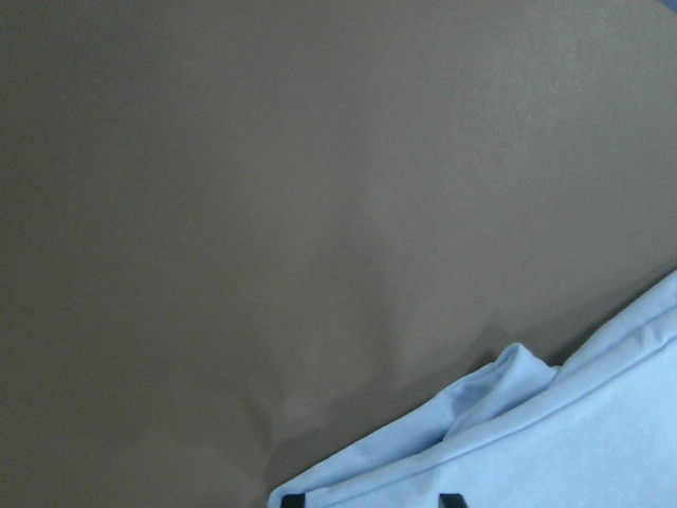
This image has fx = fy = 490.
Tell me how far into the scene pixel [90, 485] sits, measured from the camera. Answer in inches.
Close to 7.5 inches.
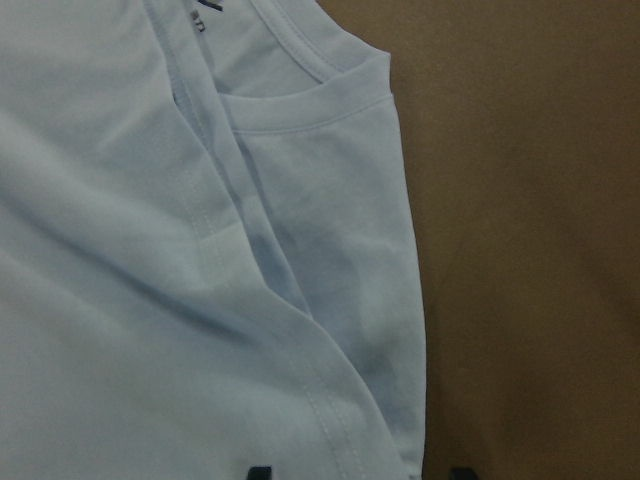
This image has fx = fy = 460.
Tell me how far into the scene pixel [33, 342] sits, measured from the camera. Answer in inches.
Close to 8.2 inches.
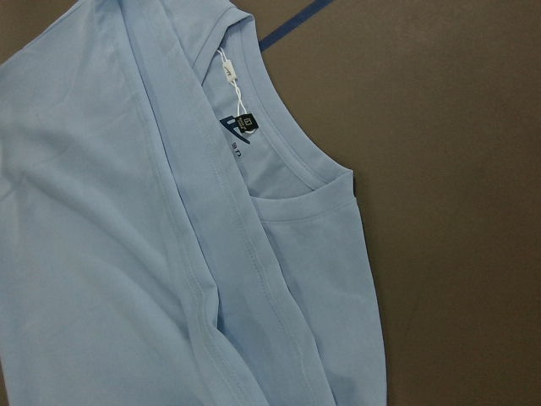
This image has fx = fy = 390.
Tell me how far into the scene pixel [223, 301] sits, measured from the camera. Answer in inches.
Close to 11.5 inches.
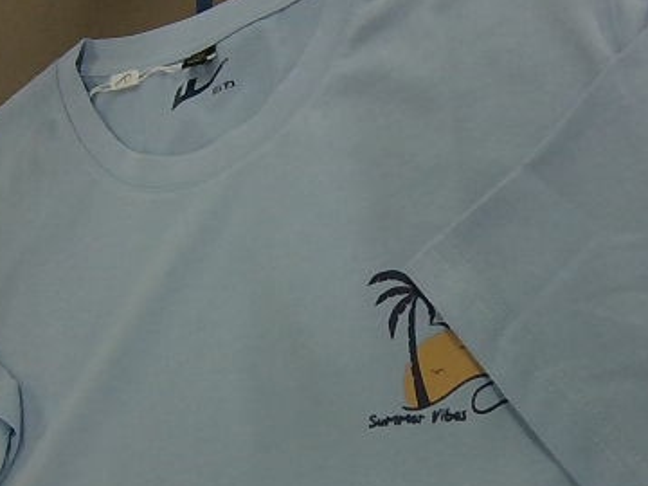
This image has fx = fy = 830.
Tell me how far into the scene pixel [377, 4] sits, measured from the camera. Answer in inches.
Close to 15.3 inches.
